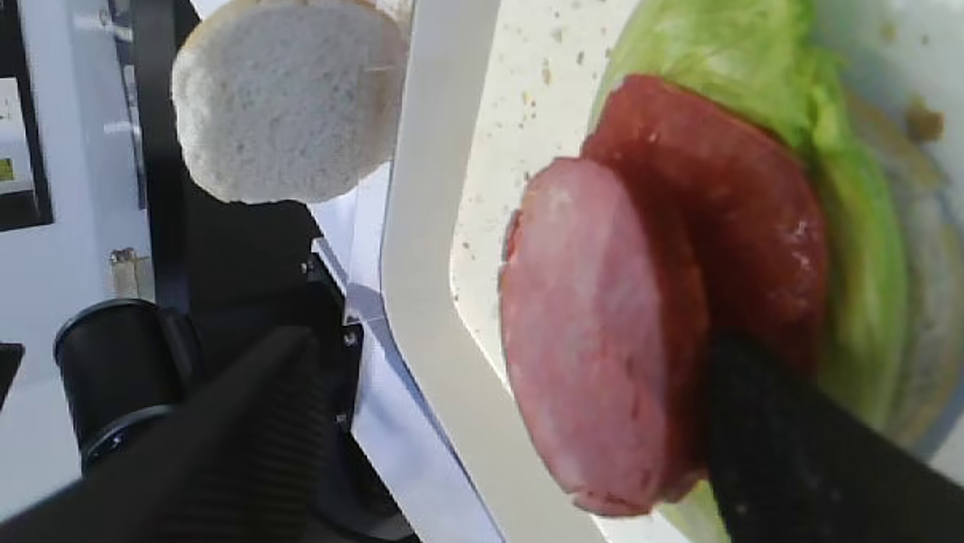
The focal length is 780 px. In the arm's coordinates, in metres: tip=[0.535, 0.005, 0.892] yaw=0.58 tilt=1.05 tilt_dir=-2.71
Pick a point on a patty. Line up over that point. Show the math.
Patty: at (597, 325)
Where the gripper would land: (568, 319)
Error right in the picture ≈ 0.007 m
Error up in the picture ≈ 0.001 m
Picture right, in the arm's axes = (cos(yaw), sin(yaw)) = (cos(0.58), sin(0.58)) = (0.836, 0.548)
Picture up, in the arm's axes = (-sin(yaw), cos(yaw)) = (-0.548, 0.836)
Move = error right × picture right + error up × picture up = 0.007 × (0.836, 0.548) + 0.001 × (-0.548, 0.836) = (0.005, 0.005) m
New position = tip + move = (0.535, 0.005) + (0.005, 0.005) = (0.540, 0.010) m
Distance to move = √(0.005² + 0.005²) = 0.007 m
Lined up already (within 0.02 m)? 0.007 < 0.02, so yes
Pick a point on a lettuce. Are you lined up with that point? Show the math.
Lettuce: at (752, 23)
Where the gripper would land: (568, 319)
Error right in the picture ≈ 0.001 m
Error up in the picture ≈ 0.047 m
Picture right, in the arm's axes = (cos(yaw), sin(yaw)) = (cos(0.58), sin(0.58)) = (0.836, 0.548)
Picture up, in the arm's axes = (-sin(yaw), cos(yaw)) = (-0.548, 0.836)
Move = error right × picture right + error up × picture up = 0.001 × (0.836, 0.548) + 0.047 × (-0.548, 0.836) = (-0.025, 0.040) m
New position = tip + move = (0.535, 0.005) + (-0.025, 0.040) = (0.510, 0.045) m
Distance to move = √((-0.025)² + 0.040²) = 0.047 m
Lined up (within 0.02 m)? 0.047 ≥ 0.02, so no
